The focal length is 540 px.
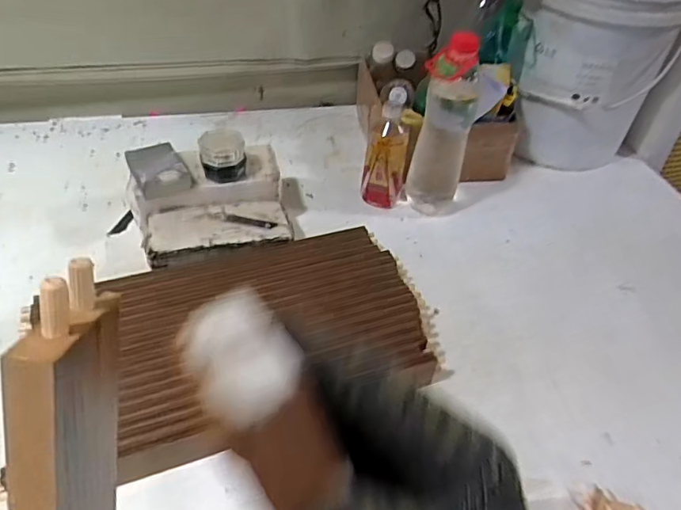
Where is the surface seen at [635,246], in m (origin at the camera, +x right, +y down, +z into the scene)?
(0.486, -0.014, 0.888)

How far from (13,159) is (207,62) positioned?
421 mm

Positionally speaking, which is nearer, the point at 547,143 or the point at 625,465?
the point at 625,465

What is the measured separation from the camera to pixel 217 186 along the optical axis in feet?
2.68

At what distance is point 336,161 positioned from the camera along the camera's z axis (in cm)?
105.4

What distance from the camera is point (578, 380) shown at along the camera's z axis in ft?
2.29

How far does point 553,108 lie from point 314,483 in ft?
3.35

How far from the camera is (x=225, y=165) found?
795 mm

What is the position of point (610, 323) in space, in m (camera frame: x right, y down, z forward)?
(0.396, 0.100, 0.790)

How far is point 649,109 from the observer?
1.09 m

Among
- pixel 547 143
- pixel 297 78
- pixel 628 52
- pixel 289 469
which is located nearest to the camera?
pixel 289 469

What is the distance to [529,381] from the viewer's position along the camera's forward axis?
694 mm

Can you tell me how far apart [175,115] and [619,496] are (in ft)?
3.48

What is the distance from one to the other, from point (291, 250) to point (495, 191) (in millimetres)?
439

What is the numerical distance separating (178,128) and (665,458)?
0.99 m

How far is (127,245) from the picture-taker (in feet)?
2.75

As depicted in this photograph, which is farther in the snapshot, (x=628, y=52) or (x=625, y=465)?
(x=628, y=52)

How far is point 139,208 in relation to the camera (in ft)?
2.60

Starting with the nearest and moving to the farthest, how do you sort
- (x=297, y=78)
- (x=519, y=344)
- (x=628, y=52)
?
1. (x=519, y=344)
2. (x=628, y=52)
3. (x=297, y=78)

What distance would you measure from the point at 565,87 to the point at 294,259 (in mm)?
613

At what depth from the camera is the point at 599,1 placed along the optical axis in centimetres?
88.1

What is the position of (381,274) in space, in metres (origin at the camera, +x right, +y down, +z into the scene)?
(0.056, 0.027, 0.746)
